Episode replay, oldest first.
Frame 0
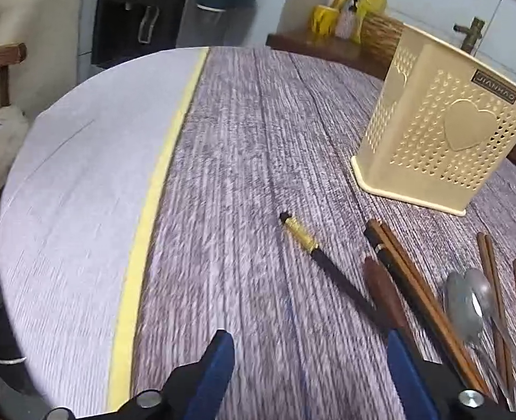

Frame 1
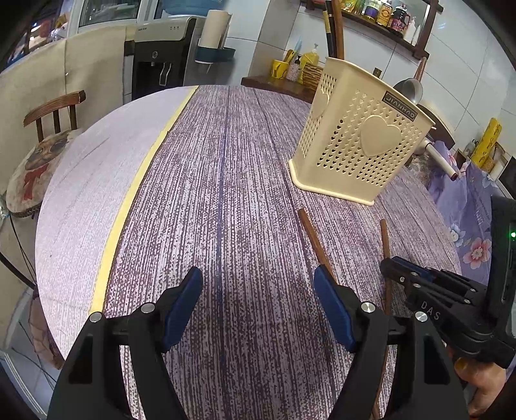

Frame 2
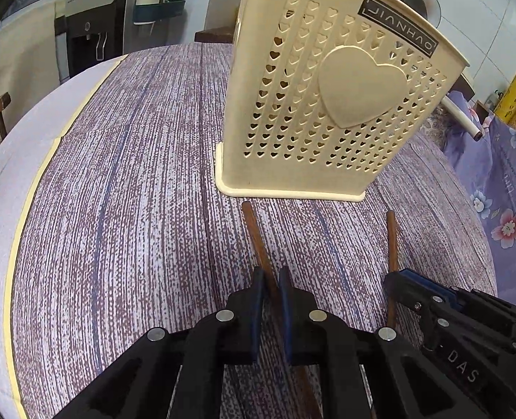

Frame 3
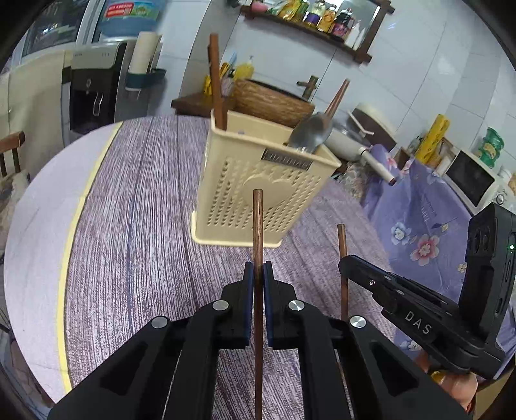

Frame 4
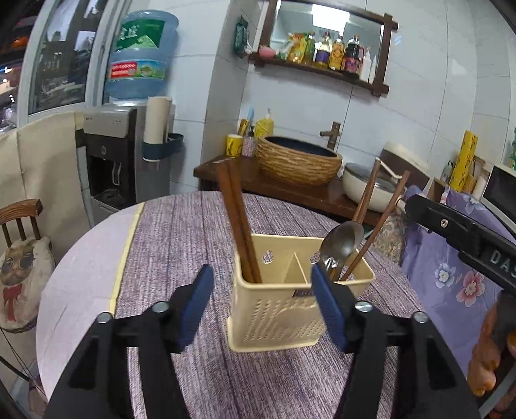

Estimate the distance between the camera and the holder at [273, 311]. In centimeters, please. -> 17.3 cm or so.
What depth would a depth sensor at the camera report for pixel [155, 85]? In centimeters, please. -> Roughly 64.3 cm.
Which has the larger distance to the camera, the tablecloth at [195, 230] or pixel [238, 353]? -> I think the tablecloth at [195, 230].
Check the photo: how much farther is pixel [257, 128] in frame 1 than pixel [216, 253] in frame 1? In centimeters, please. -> Something like 16.5 cm.
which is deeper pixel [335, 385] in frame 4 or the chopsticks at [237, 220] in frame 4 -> That would be pixel [335, 385] in frame 4.
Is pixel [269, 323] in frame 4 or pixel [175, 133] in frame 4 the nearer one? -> Pixel [269, 323] in frame 4 is the nearer one.
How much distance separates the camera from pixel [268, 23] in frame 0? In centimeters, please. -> It's roughly 88.3 cm from the lens.
